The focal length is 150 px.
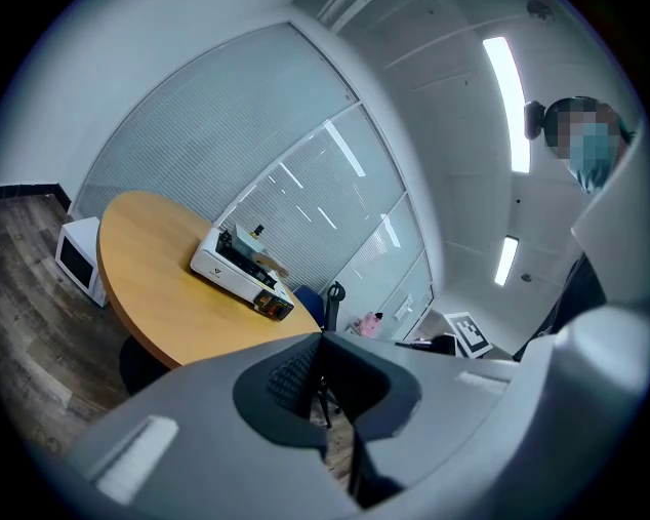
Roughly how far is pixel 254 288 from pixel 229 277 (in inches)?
2.92

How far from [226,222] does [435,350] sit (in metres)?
1.145

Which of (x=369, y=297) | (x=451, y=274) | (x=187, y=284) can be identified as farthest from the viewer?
(x=451, y=274)

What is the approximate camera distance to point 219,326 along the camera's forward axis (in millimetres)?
251

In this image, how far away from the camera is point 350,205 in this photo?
1.325 metres

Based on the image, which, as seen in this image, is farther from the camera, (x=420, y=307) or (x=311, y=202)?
(x=420, y=307)

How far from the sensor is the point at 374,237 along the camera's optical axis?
1.589m

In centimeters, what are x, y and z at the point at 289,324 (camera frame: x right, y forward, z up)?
(-12.5, 51.8, -23.0)

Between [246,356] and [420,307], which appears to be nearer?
[246,356]

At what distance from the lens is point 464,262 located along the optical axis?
274.9 centimetres

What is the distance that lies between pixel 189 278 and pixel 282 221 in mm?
878

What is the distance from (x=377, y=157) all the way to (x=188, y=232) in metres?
1.604

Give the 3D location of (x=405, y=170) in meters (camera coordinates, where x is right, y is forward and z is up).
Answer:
(0.933, 1.525, 1.037)

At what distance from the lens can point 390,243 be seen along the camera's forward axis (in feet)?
5.728

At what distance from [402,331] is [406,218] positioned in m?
2.269

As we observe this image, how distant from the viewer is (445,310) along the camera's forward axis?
9.903ft

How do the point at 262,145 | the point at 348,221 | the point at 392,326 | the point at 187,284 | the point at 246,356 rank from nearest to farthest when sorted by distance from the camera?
the point at 246,356 < the point at 187,284 < the point at 262,145 < the point at 348,221 < the point at 392,326

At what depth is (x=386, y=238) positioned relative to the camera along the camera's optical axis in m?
1.682

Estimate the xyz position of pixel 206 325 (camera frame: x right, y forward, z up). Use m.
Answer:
(-0.211, 0.225, -0.118)

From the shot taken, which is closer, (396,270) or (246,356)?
(246,356)

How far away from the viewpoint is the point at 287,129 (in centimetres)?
88.5

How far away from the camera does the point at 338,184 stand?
1.209 metres

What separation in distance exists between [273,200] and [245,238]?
2.280 ft
